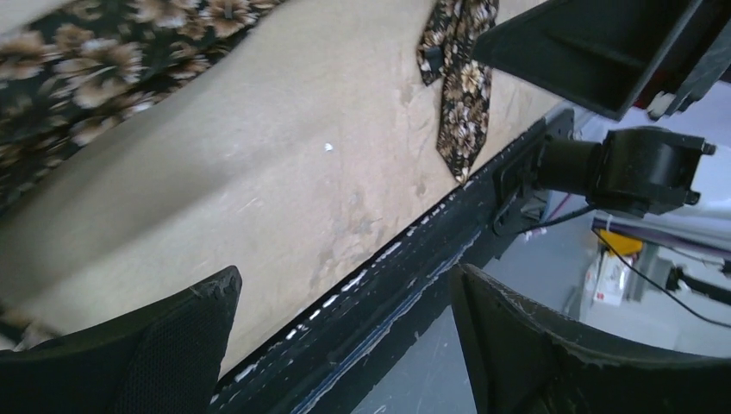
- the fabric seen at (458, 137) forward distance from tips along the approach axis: 19 centimeters.
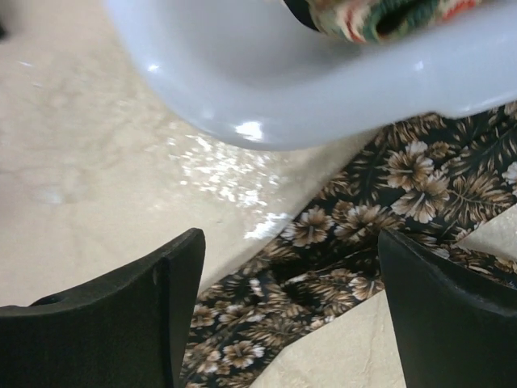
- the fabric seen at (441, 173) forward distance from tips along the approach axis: 3 centimeters.
